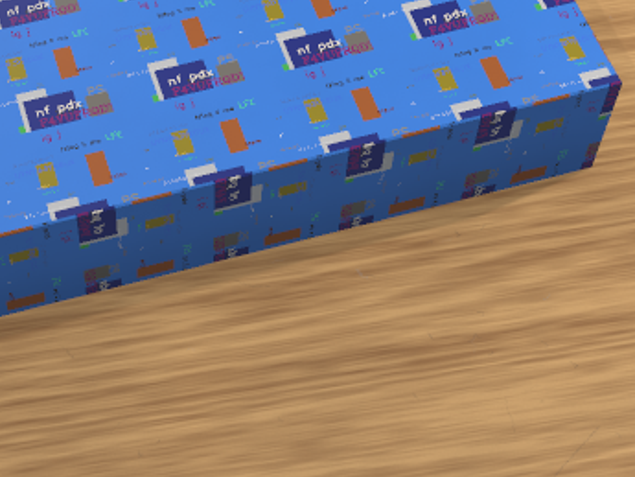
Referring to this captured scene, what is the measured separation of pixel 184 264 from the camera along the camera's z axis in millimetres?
585

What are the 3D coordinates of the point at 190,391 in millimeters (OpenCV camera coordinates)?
(-47, 56, 562)

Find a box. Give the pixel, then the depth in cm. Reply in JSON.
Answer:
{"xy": [159, 45], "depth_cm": 57.6}

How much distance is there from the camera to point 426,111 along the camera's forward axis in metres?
0.57

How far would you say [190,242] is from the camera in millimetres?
572

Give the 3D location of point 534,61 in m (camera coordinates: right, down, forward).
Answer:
(0.081, -0.066, 0.582)

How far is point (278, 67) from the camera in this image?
57.3cm

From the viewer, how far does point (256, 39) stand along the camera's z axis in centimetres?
58.0

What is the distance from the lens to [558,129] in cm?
59.2

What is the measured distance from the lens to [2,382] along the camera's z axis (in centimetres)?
55.9

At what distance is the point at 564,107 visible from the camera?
58.0 cm
